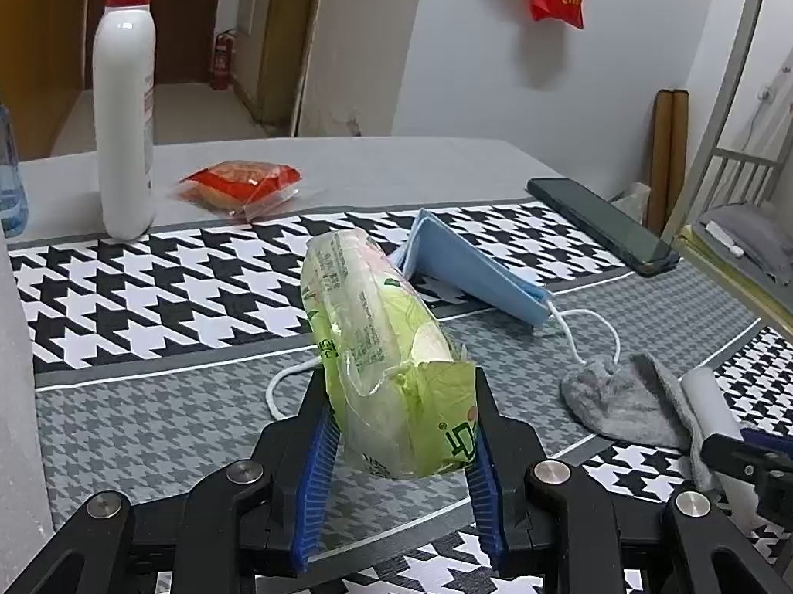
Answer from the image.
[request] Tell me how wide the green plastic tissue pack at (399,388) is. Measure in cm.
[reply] Roughly 3.0 centimeters.
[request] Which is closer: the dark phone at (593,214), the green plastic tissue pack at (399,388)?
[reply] The green plastic tissue pack.
